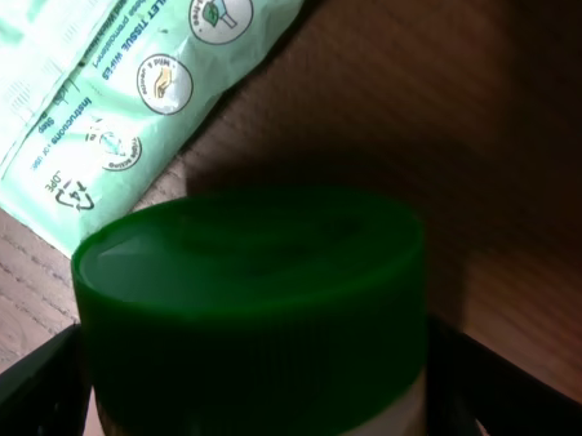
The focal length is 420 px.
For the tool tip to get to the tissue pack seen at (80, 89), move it 1 in to the left, 2 in up and 1 in forward.
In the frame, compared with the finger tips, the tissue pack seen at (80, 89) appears higher.
